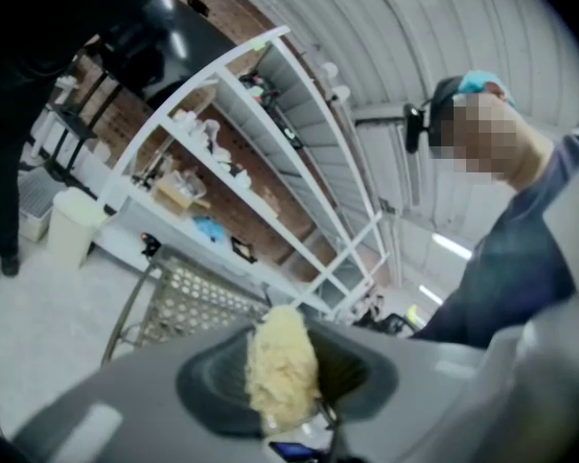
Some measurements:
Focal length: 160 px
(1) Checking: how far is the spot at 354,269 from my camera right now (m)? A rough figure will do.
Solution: about 2.39 m
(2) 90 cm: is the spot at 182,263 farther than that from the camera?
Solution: no
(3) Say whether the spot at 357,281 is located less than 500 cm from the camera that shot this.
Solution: yes
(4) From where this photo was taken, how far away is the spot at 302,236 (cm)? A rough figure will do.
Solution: about 212 cm
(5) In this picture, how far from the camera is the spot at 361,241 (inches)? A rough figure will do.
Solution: about 99 in
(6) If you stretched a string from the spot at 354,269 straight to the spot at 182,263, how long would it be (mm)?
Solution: about 2423 mm
